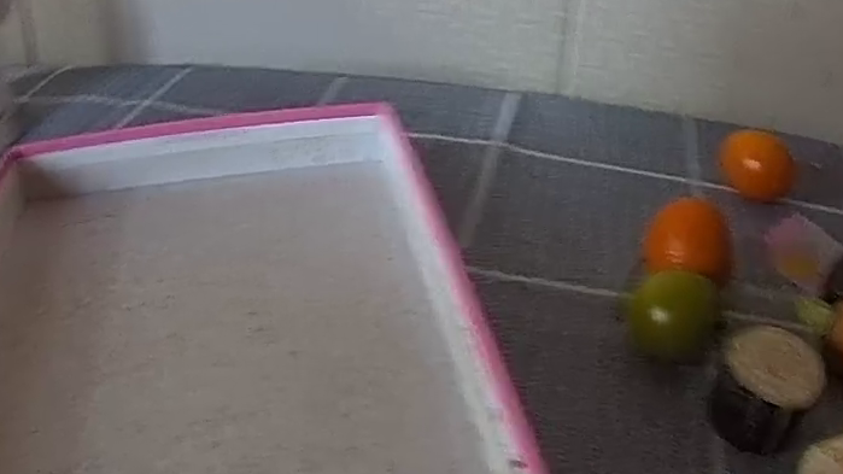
Q: How wide is the green fruit at pixel (671, 311) from the gripper's point of view?
1. 1.2 inches
2. 2.5 inches
3. 0.6 inches
4. 0.3 inches
A: 1. 1.2 inches
Q: What's the range from the camera to the pink-rimmed white tray?
1. 4.7 inches
2. 10.3 inches
A: 2. 10.3 inches
